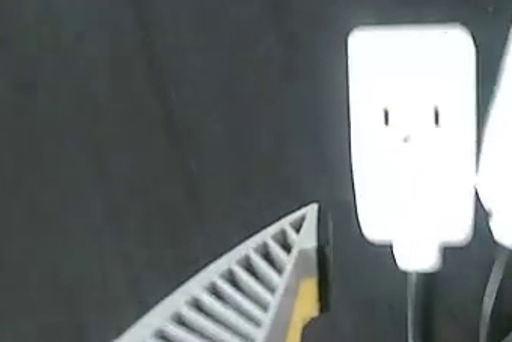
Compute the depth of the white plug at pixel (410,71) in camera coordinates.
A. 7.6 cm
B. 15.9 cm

B

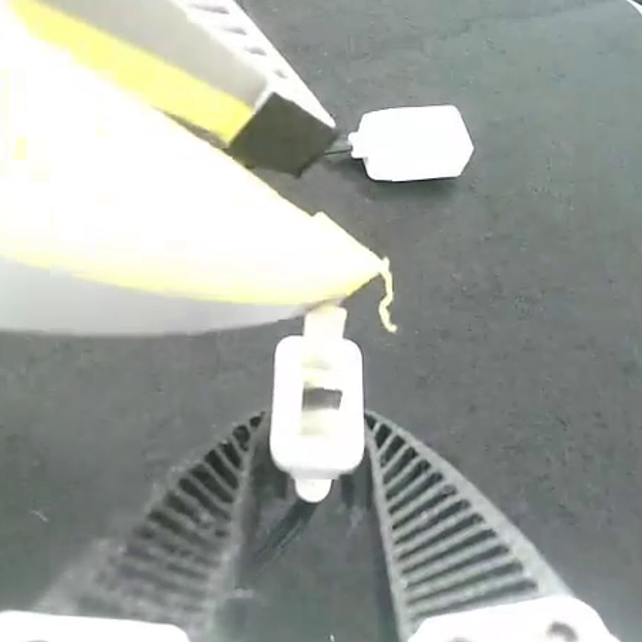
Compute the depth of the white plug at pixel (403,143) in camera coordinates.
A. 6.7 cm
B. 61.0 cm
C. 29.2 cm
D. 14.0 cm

C

